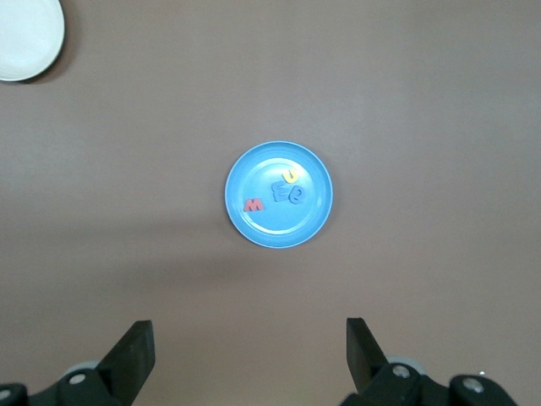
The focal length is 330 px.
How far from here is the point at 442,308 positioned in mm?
655

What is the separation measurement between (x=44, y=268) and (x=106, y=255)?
4.86 inches

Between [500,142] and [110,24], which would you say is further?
[500,142]

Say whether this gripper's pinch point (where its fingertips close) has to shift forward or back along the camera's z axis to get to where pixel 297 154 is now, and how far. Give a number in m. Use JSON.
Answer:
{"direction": "forward", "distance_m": 0.442}

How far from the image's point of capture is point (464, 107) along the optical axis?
61.4 cm

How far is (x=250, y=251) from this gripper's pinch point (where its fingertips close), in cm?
47.2

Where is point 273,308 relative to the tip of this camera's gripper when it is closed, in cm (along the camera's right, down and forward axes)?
(1.3, 14.6, 48.2)

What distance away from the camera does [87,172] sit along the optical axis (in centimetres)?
60.9

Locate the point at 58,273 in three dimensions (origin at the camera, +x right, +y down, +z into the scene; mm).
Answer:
(-414, 134, 628)

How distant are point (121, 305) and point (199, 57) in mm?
496

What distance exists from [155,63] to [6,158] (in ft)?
1.08

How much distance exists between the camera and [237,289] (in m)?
0.64

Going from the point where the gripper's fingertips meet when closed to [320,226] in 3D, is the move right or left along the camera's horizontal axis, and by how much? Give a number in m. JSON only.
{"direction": "right", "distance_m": 0.101}

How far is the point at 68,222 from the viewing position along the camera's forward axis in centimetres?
61.8

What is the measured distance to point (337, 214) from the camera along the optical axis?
0.63m

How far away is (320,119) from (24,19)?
557mm

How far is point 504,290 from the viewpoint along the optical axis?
654mm

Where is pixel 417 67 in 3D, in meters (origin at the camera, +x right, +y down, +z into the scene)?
(0.270, -0.255, 0.605)

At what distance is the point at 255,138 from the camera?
24.06 inches

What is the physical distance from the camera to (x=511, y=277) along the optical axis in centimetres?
65.2

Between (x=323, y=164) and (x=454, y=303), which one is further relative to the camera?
(x=454, y=303)

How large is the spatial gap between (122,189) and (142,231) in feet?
0.29

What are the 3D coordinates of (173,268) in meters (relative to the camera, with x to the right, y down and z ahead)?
(-0.191, 0.124, 0.633)

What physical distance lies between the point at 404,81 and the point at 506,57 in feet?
0.65
